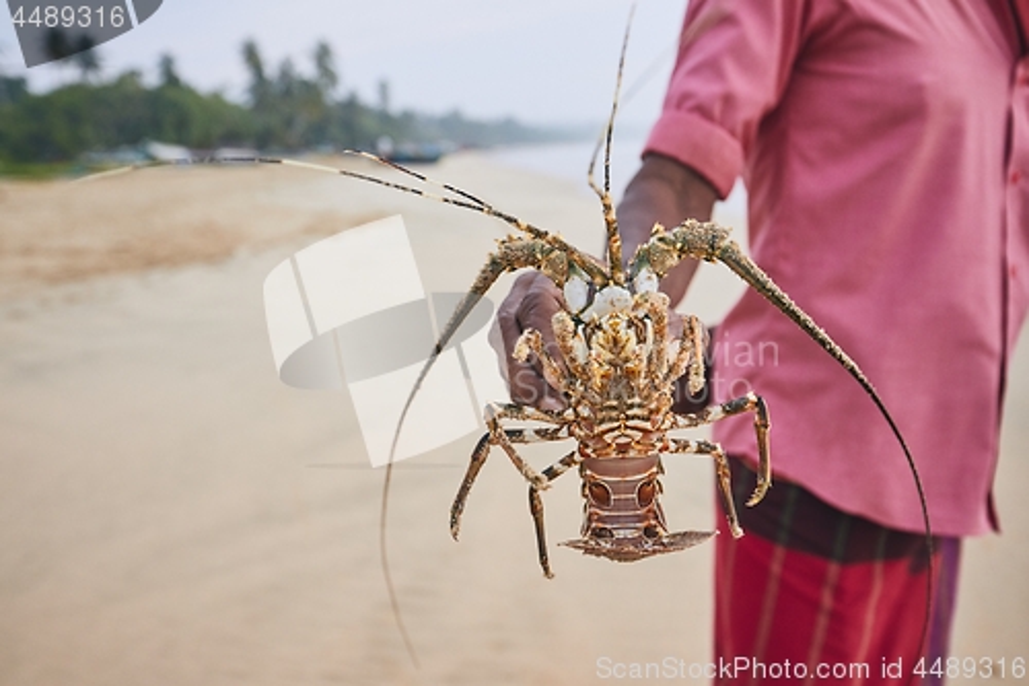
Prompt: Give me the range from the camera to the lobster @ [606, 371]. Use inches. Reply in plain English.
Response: Estimated at 24.0 in.

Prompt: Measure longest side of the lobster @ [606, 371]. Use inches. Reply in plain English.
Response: around 24.4 in

